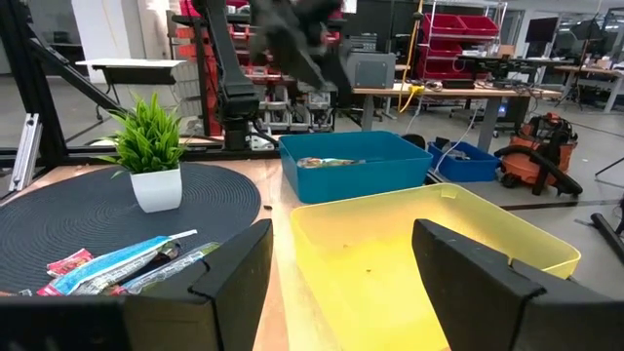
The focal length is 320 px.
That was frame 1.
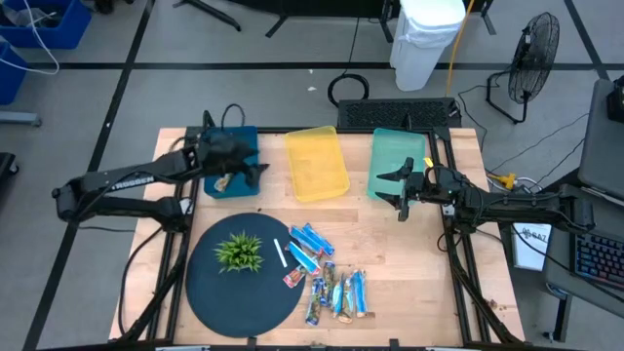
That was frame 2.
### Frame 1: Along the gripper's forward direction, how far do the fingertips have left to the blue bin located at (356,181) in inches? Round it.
roughly 15 in

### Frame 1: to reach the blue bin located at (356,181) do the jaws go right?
yes

